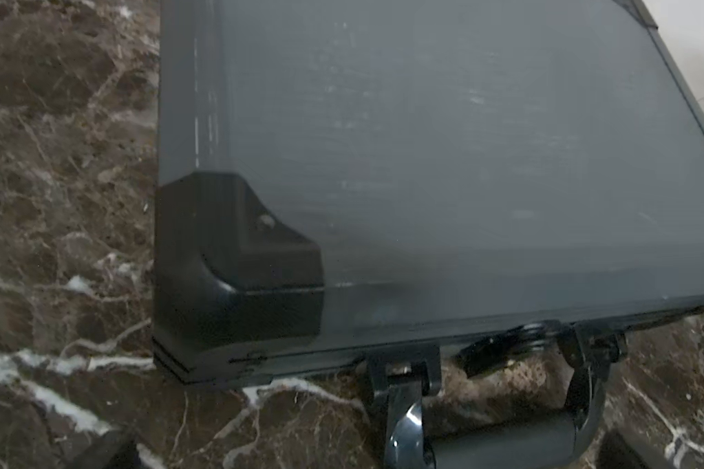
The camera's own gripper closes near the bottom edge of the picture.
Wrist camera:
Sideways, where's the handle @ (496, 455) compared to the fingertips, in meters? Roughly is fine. Estimate: 0.06 meters to the right.
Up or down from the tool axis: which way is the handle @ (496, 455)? Move the gripper down.
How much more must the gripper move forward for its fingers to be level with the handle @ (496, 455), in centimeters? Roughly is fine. Close to 8 centimeters.
